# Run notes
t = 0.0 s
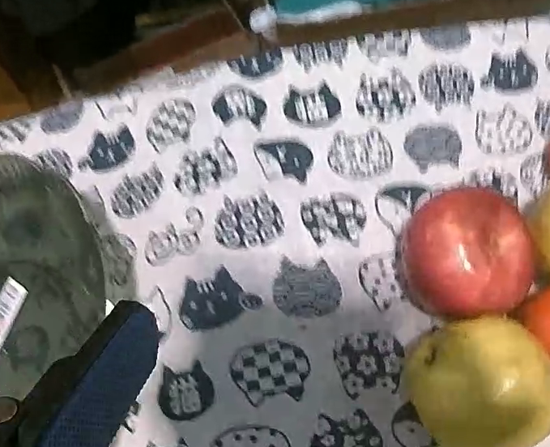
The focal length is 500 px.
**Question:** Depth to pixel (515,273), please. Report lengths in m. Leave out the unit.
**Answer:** 0.223

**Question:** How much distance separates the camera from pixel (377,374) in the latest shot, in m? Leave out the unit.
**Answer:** 0.255

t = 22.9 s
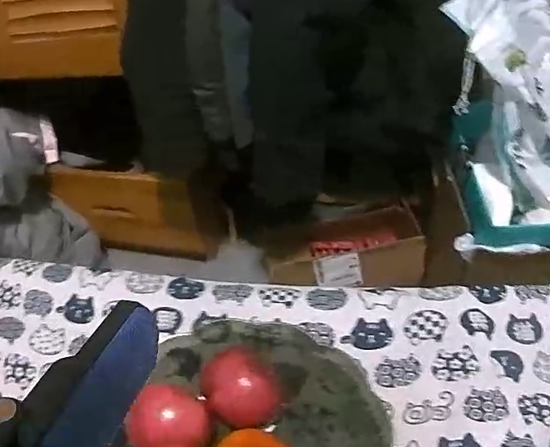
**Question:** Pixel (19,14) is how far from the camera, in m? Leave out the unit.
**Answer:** 0.716

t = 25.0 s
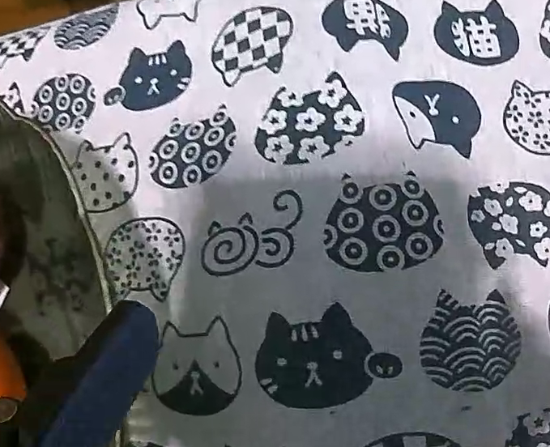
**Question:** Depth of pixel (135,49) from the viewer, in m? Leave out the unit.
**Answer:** 0.225

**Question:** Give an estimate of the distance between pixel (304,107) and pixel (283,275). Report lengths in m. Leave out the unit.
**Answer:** 0.065

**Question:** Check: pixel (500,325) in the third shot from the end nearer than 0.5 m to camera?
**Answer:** Yes

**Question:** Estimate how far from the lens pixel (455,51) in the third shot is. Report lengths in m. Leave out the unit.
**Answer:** 0.189

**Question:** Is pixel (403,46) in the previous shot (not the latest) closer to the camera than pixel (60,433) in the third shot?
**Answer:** No

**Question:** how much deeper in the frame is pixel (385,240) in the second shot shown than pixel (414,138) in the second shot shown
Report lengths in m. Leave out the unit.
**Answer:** 0.159

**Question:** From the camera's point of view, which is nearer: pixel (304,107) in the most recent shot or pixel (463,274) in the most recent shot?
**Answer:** pixel (463,274) in the most recent shot

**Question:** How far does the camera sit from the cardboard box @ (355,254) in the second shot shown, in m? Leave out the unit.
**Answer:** 0.814

